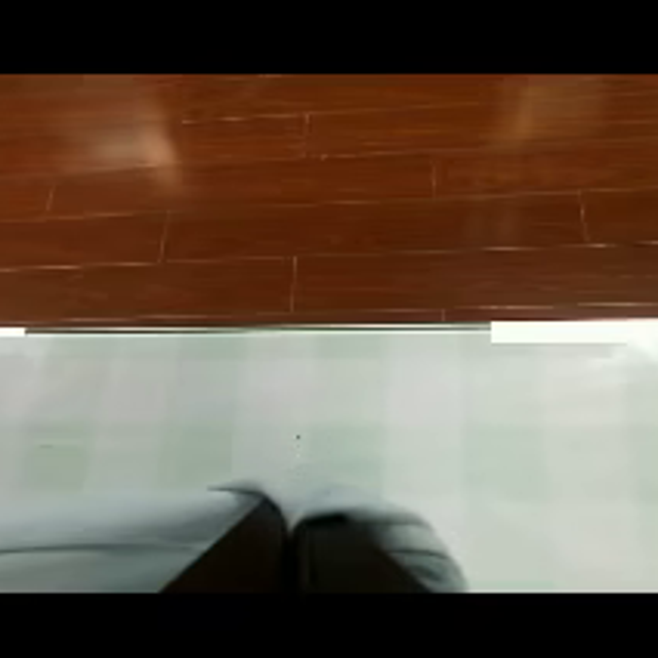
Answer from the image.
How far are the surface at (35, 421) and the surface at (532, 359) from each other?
0.267 meters.
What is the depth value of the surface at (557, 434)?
0.350 meters.
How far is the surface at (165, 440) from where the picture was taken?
0.359 meters.
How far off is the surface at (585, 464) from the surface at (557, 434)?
0.019 meters.
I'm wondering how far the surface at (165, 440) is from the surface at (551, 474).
0.191 meters.
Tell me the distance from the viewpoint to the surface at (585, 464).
0.340 meters.
